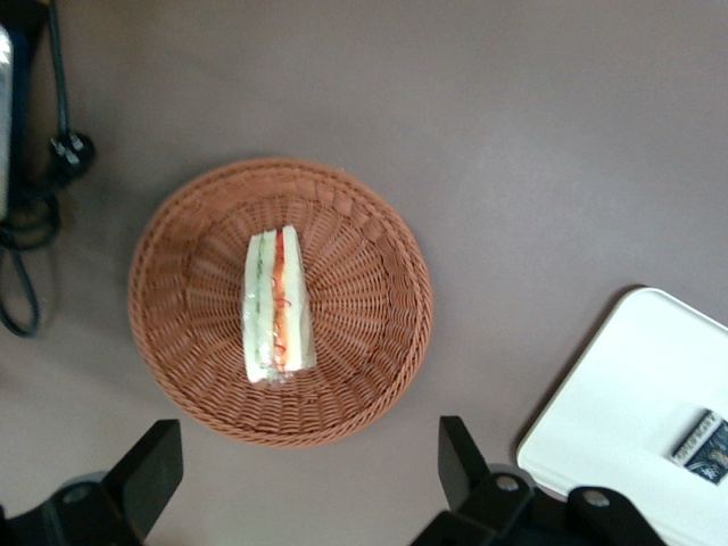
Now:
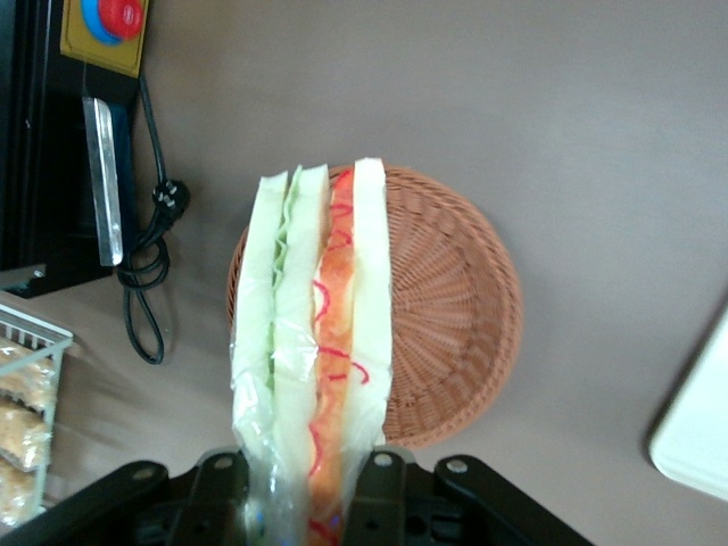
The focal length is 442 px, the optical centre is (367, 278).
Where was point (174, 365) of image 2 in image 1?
[49, 340]
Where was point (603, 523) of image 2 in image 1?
hidden
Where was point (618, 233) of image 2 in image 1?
[519, 263]
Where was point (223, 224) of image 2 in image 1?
[133, 193]
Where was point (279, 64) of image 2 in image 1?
[223, 34]
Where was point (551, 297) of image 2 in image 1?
[455, 312]
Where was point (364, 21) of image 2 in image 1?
[320, 13]
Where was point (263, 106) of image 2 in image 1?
[198, 75]
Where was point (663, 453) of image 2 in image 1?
[525, 455]
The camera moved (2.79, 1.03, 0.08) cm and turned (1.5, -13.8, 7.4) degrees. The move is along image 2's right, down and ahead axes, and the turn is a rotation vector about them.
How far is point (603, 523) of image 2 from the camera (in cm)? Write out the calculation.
Match in image 1: hidden, so can't triangulate
Depth ≈ 49.0 cm
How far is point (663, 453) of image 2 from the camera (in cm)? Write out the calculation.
Match in image 1: (525, 455)
Lens distortion: small
Without the rotation = (525, 455) rotated by (-1.5, 13.8, -7.4) degrees = (689, 461)
Shift in x = 689 − 663 = 26 px
Pixels from centre = 689 − 367 = 322 px
Depth = (focal length × move right − pixels from centre × move ahead) ÷ shift = (442 × 2.79 − 322 × 0.08) ÷ 26 = (1233.18 − 25.76) ÷ 26 = 1207.42 ÷ 26 = 46.4 cm
